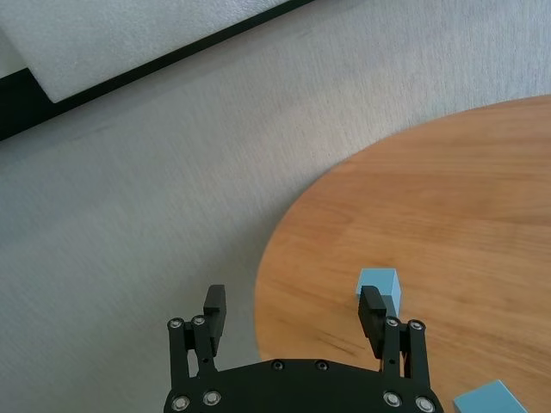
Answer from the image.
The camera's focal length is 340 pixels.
The camera sees the point at (496, 171) at a depth of 0.399 metres.
From where the picture was taken, the point at (517, 55) is about 0.609 metres away.
The straight-line distance between the point at (45, 385) and the point at (195, 194) is 0.398 metres.
Measured from the camera, the point at (45, 385) sits behind the point at (82, 188) by 0.092 metres.
Between the point at (84, 129) and the point at (195, 194), the one more in the foreground is the point at (84, 129).
From where the picture was taken, the point at (312, 365) is about 0.108 metres away.
The point at (517, 55) and the point at (496, 171) are 0.363 metres apart.
